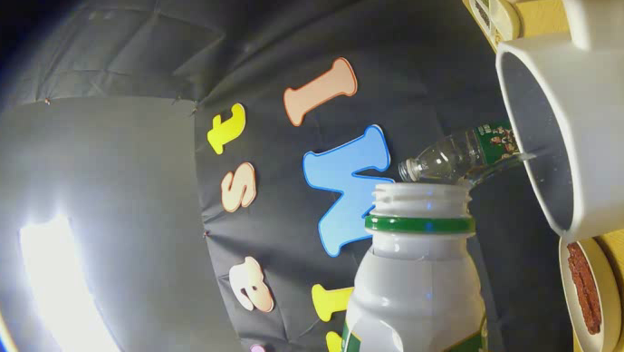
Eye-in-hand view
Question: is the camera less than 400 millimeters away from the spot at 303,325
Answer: no

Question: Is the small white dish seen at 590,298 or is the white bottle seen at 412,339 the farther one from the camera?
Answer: the small white dish

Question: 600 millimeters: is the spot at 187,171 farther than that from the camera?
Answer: yes

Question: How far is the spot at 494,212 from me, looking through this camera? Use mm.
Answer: 582 millimeters

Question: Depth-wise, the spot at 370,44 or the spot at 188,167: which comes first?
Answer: the spot at 370,44

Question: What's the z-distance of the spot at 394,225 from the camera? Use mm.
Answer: 87 millimeters

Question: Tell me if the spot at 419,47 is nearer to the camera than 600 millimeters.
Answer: no

